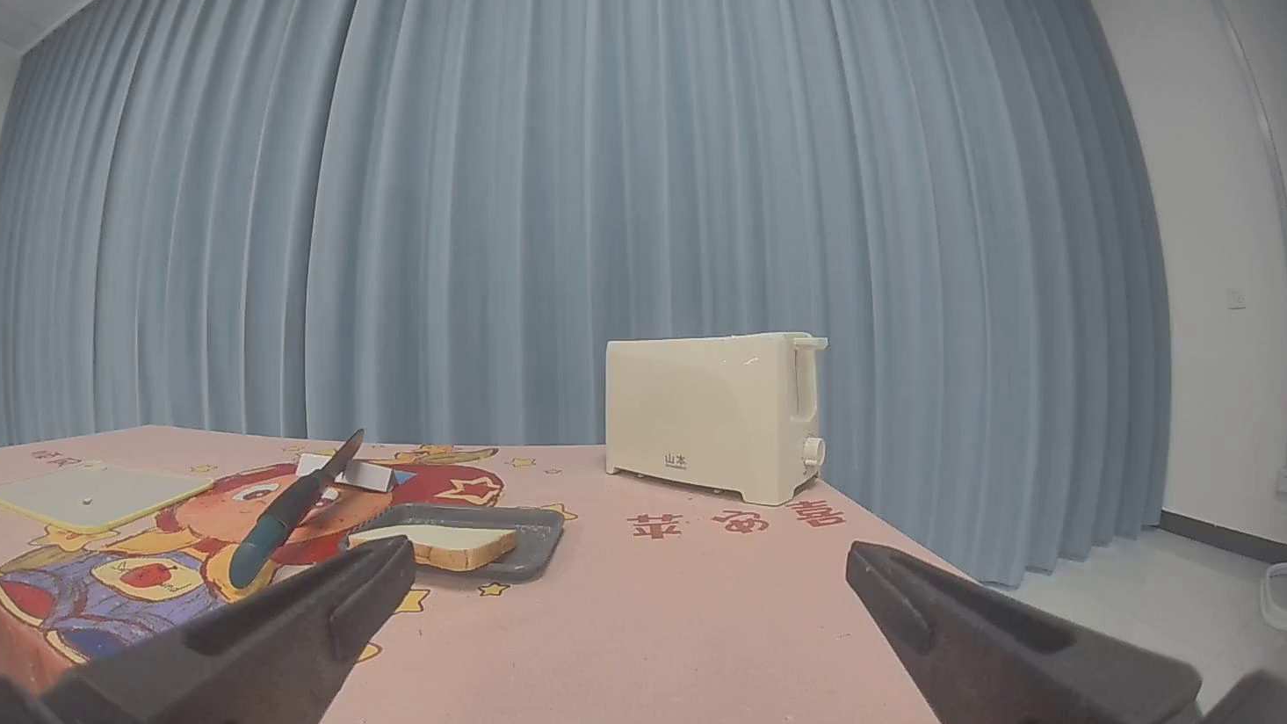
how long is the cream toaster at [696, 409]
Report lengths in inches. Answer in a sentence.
From one end to the other, the cream toaster at [696, 409] is roughly 9.1 in.
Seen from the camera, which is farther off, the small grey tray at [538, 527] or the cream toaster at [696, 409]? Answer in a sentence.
Of the small grey tray at [538, 527] and the cream toaster at [696, 409], the more remote from the camera is the cream toaster.
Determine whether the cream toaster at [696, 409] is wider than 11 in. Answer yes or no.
no
